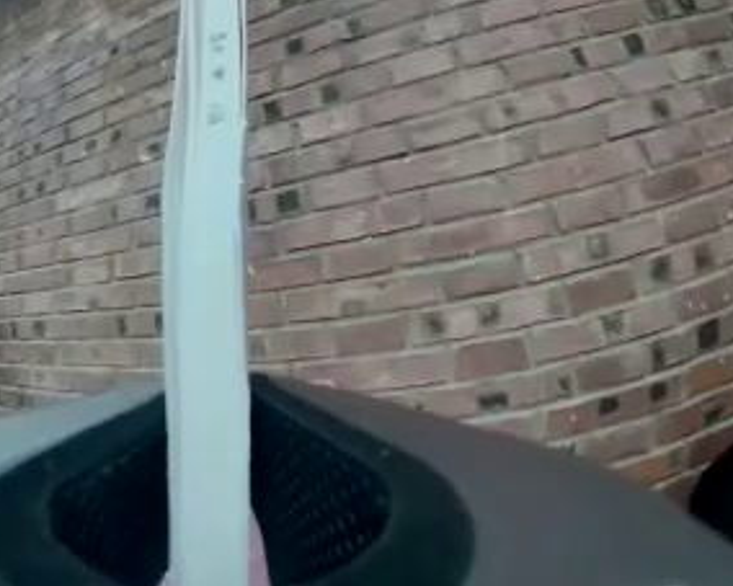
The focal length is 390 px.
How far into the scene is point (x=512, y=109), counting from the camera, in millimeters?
about 603 mm
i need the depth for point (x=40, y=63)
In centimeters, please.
about 69.1 cm
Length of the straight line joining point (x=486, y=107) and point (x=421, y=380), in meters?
about 0.436 m
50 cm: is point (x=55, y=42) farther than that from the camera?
yes
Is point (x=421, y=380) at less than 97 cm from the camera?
yes
